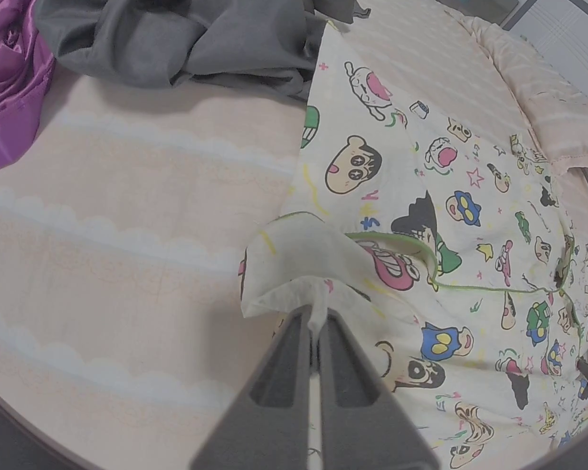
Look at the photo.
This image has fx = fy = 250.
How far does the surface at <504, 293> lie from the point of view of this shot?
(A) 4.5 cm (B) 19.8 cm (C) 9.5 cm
(B)
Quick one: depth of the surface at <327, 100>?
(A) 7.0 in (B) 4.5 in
(A)
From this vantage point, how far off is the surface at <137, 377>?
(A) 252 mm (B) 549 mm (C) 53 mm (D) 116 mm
(D)
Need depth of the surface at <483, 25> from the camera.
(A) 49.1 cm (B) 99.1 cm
(A)
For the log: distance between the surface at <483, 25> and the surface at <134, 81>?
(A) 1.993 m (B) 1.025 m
(B)
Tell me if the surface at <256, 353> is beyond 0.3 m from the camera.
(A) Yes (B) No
(B)
